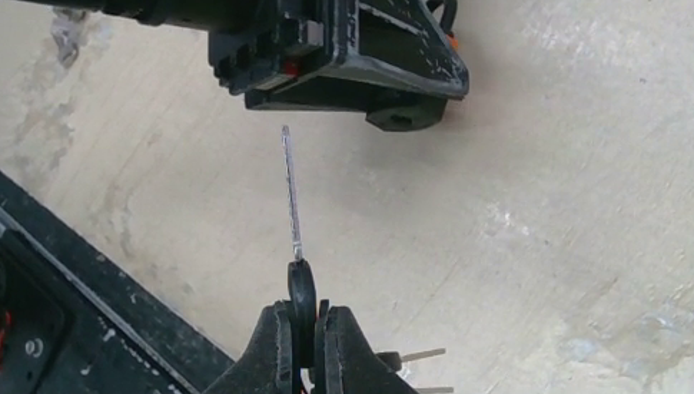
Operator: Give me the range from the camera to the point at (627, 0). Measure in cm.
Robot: 30 cm.
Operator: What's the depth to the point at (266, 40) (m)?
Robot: 0.24 m.
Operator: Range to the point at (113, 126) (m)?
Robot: 0.47 m.
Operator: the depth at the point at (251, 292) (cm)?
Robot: 37 cm.
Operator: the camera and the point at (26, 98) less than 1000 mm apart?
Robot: Yes.
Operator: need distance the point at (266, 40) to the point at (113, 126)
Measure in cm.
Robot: 27 cm.
